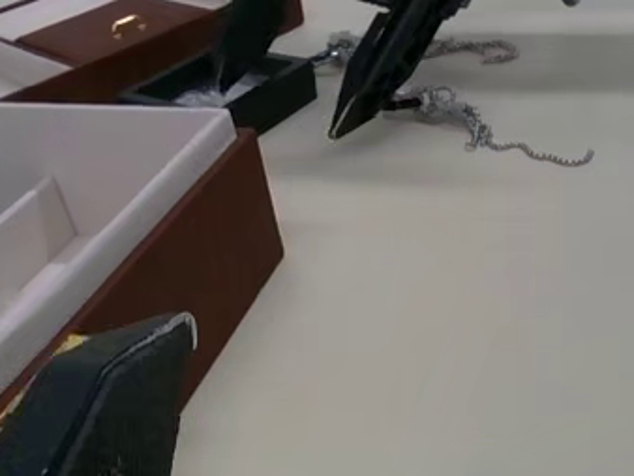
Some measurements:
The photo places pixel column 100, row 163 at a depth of 0.257 metres.
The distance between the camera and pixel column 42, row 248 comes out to 0.269 metres.
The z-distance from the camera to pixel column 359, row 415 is 0.195 metres.
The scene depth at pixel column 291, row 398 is 0.205 metres.
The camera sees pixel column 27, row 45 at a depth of 0.414 metres.
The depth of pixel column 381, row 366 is 0.209 metres.
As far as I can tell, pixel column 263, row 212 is 0.247 metres from the camera.
